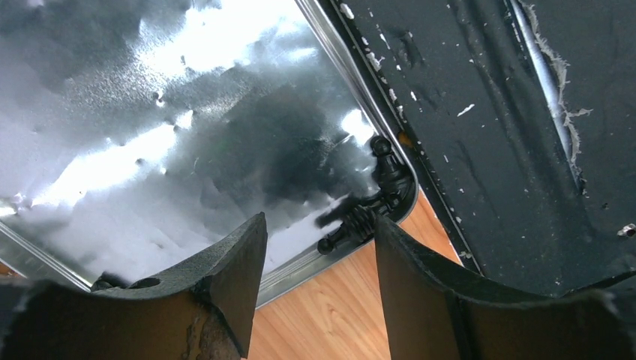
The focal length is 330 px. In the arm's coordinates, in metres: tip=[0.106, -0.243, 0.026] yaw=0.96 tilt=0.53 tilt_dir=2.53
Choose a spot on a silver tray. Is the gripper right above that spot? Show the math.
Silver tray: pixel (190, 118)
Going straight down, the gripper lands at: (320, 205)
Error right in the image ≈ -0.059 m
Error up in the image ≈ 0.044 m
Image right, in the arm's axes = (cos(yaw), sin(yaw)) = (cos(0.96), sin(0.96)) = (0.574, 0.819)
Image up, in the arm's axes = (-sin(yaw), cos(yaw)) = (-0.819, 0.574)
Move = error right * image right + error up * image up = -0.059 * (0.574, 0.819) + 0.044 * (-0.819, 0.574) = (-0.070, -0.023) m
New position = tip + move = (0.106, -0.243) + (-0.070, -0.023) = (0.036, -0.266) m
Distance to move = sqrt((-0.070)^2 + (-0.023)^2) = 0.074 m
Lined up (within 0.02 m)? 0.074 >= 0.02, so no
